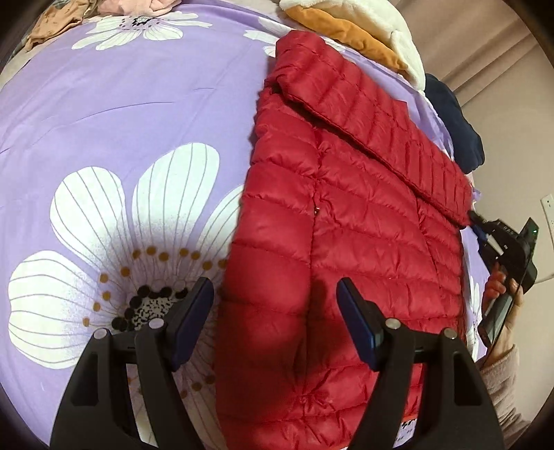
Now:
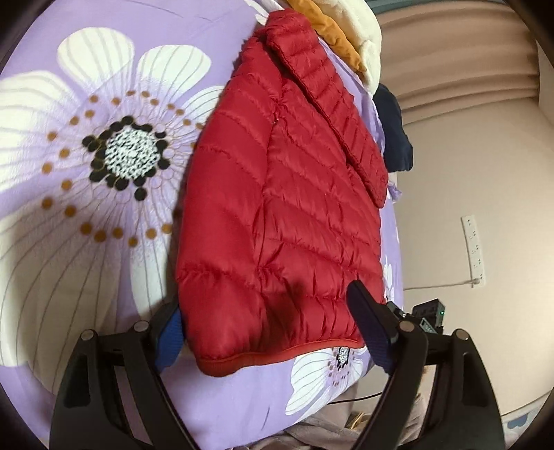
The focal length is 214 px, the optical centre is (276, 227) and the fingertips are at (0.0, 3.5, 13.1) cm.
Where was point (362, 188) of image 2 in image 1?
[440, 224]
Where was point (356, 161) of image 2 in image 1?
[427, 195]
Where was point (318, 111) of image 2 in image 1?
[372, 158]
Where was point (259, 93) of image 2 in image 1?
[288, 179]
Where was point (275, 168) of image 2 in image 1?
[322, 283]
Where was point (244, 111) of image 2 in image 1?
[272, 220]
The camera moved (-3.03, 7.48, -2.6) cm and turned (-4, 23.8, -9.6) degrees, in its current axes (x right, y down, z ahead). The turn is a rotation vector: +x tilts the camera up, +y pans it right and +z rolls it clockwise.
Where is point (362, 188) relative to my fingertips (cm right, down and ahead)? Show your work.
In image 1: (440, 224)
Lens distortion: too large to triangulate
Estimated depth ≈ 32.7 cm
Right of the camera ≈ 14.0 cm
Down from the camera ≈ -6.4 cm
Offset = (right, down, depth) − fingertips = (14.0, -6.4, 32.7) − (0.0, 3.5, 13.1) = (14.0, -9.9, 19.6) cm
Is that point where the fingertips would close? no
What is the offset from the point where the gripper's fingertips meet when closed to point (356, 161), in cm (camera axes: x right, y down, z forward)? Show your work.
In image 1: (427, 195)
Lens distortion: too large to triangulate
Estimated depth ≈ 31.2 cm
Right of the camera ≈ 12.6 cm
Down from the camera ≈ -10.5 cm
Offset = (right, down, depth) − fingertips = (12.6, -10.5, 31.2) − (0.0, 3.5, 13.1) = (12.6, -14.0, 18.1) cm
Is that point where the fingertips would close? no
